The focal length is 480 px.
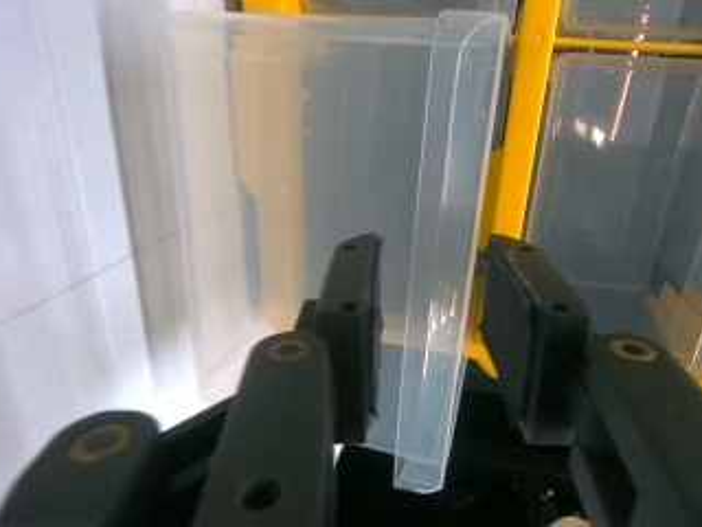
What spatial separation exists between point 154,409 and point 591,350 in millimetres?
158

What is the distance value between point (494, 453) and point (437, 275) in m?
1.33

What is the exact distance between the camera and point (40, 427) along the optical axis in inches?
5.28

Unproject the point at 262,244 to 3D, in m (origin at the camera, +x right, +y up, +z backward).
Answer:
(-0.039, 0.008, -0.216)

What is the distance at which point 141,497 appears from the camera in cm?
5.3

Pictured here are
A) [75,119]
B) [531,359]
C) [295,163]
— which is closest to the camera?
[531,359]

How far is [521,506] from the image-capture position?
1229mm

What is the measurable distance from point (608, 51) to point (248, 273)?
176 mm

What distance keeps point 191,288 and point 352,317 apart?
0.13 metres

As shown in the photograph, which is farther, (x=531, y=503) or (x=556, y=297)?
(x=531, y=503)

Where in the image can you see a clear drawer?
(292,198)

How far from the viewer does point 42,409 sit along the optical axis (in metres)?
0.13

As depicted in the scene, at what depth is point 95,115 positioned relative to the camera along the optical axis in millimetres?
136

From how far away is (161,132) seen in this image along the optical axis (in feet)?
0.53

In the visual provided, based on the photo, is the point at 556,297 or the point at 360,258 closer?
the point at 556,297

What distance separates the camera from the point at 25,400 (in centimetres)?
12.8

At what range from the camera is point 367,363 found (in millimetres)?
81

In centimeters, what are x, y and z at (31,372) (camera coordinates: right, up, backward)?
(-8.1, -2.8, -12.9)

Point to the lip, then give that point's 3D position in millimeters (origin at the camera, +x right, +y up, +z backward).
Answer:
(446, 273), at (20, -2, -99)
